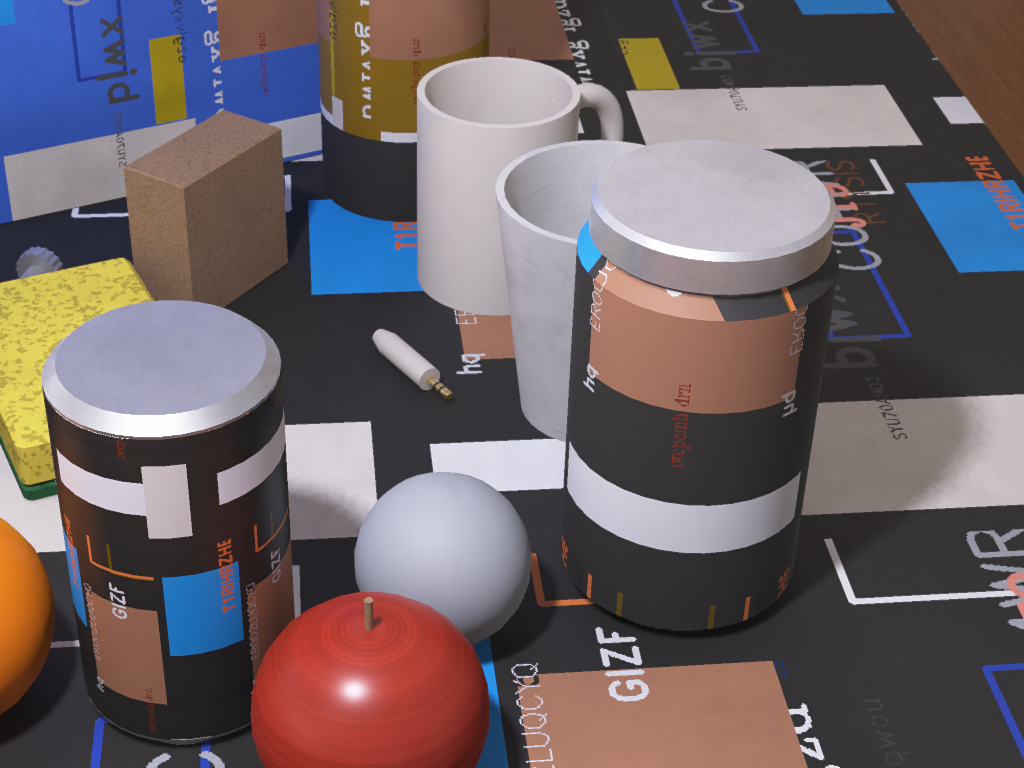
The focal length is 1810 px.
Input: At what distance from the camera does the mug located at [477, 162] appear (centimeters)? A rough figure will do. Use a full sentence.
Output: The camera sees the mug located at [477, 162] at a depth of 71 cm.
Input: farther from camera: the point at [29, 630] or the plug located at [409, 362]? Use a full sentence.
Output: Ranking the point at [29, 630] and the plug located at [409, 362] by depth, the farther comes out as the plug located at [409, 362].
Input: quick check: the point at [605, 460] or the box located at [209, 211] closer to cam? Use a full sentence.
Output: Of the point at [605, 460] and the box located at [209, 211], nearest the camera position is the point at [605, 460].
